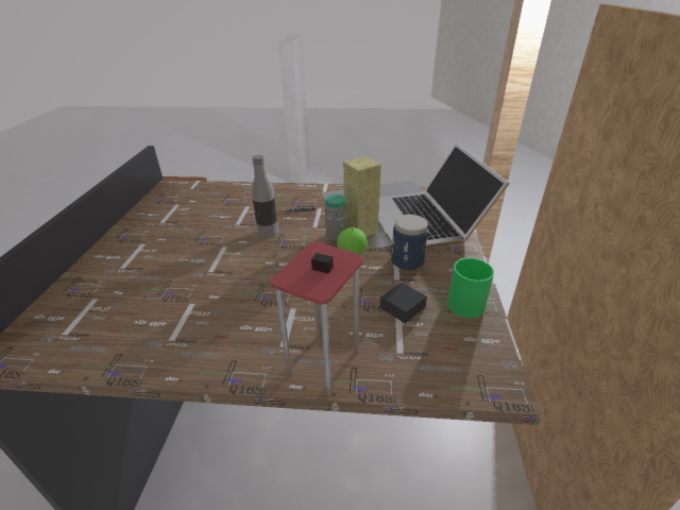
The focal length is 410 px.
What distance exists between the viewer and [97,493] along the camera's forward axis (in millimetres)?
1211

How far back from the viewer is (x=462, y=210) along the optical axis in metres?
1.169

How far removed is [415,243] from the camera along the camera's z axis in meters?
0.985

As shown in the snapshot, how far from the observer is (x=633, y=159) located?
933mm

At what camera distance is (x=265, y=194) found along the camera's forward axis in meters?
1.095

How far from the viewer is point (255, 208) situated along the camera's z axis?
3.695 feet

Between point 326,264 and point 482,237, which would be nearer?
point 326,264

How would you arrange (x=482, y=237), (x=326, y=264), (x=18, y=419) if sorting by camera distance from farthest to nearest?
(x=482, y=237)
(x=18, y=419)
(x=326, y=264)

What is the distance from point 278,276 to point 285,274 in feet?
0.036

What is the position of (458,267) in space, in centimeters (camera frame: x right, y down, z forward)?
(26.1, 2.7, 90.2)

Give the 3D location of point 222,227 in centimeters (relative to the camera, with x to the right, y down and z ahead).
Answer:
(-35.0, -8.1, 122.2)

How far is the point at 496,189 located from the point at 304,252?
2.054 feet

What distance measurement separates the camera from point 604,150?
1.057 m

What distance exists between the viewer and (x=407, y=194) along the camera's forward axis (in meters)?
1.352

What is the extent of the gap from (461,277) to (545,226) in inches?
28.57

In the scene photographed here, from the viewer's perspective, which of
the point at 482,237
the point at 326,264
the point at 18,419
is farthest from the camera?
the point at 482,237

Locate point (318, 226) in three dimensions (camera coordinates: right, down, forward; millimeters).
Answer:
(-65, -84, 1218)

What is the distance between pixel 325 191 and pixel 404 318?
667 millimetres

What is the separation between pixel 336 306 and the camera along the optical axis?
92.9cm

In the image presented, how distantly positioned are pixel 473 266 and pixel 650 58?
1.925 feet

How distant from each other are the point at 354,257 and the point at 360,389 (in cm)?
24.7

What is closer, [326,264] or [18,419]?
[326,264]

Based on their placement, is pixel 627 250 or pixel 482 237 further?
pixel 482 237
